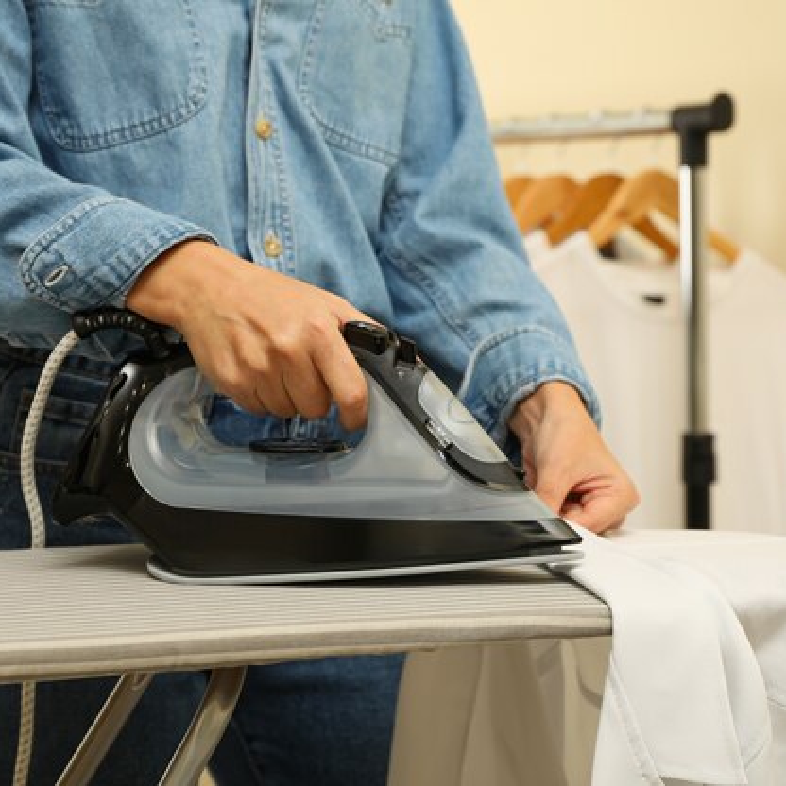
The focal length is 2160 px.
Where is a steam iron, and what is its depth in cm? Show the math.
Pixel: (307, 486)
Endpoints: (72, 463), (579, 539)
Apparent span = √((579 − 72)² + (539 − 463)²) = 513 px
Physical span ≈ 29.4 cm
Depth = focal length × physical span ÷ apparent span = 2160 × 29.4 ÷ 513 = 123.8 cm
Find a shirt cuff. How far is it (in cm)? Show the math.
Pixel: (99, 252)
Endpoints: (23, 282), (187, 222)
Apparent span = √((187 − 23)² + (282 − 222)²) = 175 px
Physical span ≈ 10.1 cm
Depth = focal length × physical span ÷ apparent span = 2160 × 10.1 ÷ 175 = 124.7 cm
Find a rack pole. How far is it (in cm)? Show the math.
Pixel: (694, 297)
Endpoints: (698, 528), (701, 104)
Apparent span = √((701 − 698)² + (528 − 104)²) = 424 px
Physical span ≈ 40.3 cm
Depth = focal length × physical span ÷ apparent span = 2160 × 40.3 ÷ 424 = 205.3 cm
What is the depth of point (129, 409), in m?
1.26
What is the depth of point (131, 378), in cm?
126.4
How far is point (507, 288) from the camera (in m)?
1.48
